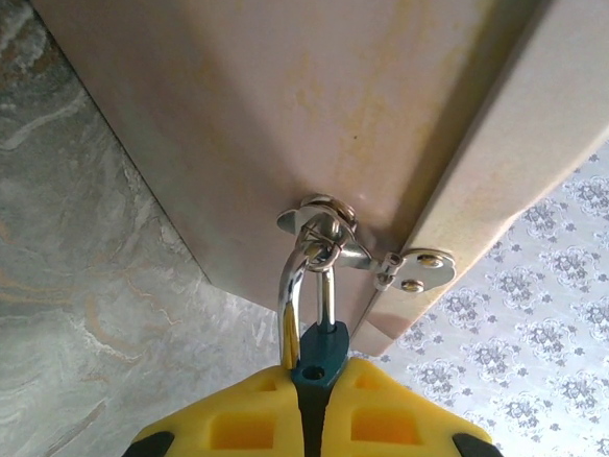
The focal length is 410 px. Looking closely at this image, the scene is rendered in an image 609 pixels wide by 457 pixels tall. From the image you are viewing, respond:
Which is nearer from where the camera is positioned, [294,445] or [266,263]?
[294,445]

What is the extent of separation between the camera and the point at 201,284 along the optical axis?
186 mm

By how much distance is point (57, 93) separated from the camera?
7.9 centimetres

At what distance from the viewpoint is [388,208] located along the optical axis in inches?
3.02

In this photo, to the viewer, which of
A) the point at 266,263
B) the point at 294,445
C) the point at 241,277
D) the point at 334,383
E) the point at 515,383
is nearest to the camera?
the point at 294,445

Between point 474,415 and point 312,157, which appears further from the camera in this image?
point 474,415

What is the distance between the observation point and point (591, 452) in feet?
1.903

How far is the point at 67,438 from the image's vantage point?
123 millimetres

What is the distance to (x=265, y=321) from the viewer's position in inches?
14.33

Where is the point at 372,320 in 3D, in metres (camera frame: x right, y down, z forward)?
(0.023, 0.031, 0.135)

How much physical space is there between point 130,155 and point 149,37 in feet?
0.151

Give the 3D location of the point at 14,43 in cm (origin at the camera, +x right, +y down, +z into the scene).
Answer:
(-4.8, -3.1, 6.8)

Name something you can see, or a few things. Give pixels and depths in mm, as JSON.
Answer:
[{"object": "padlock", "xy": [319, 353], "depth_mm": 88}]

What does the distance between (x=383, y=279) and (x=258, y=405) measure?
0.137 ft

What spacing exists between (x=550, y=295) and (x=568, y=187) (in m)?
0.172

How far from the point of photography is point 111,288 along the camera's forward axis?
0.118m

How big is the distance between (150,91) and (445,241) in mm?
62

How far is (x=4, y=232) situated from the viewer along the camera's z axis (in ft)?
0.255
